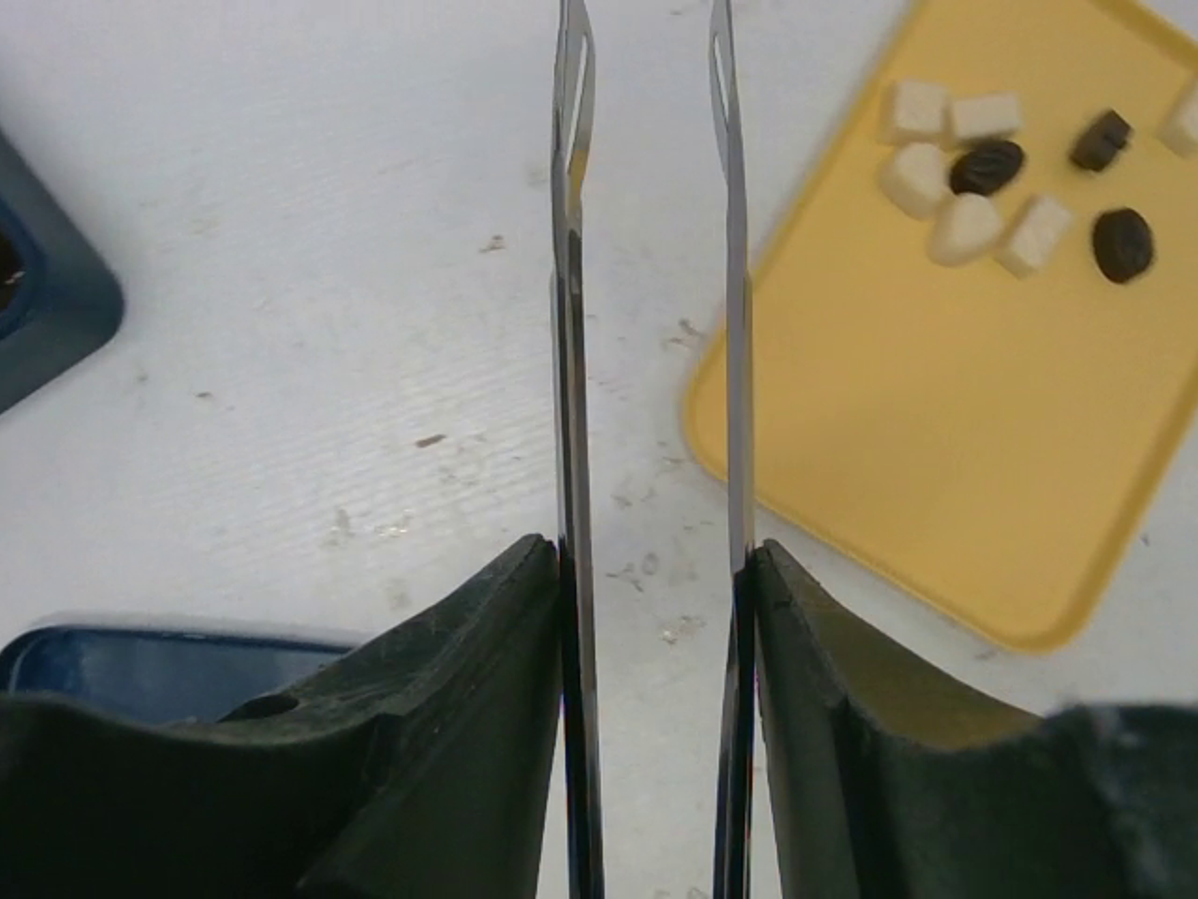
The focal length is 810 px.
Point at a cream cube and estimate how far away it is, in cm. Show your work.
Pixel: (914, 186)
Endpoints: (897, 203), (942, 150)
Span in the image = sqrt((942 - 897)^2 + (203 - 150)^2) = 70 px
Actual span: about 3.1 cm
Distance = focal length * actual span / span in the image = 810 * 3.1 / 70 = 35.9 cm
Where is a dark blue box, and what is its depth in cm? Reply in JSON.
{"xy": [58, 319], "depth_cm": 30.2}
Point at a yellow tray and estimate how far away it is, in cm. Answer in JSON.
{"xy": [979, 397], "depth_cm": 38.8}
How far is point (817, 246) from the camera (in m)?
0.380
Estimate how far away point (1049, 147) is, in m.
0.395
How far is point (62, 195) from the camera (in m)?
0.342
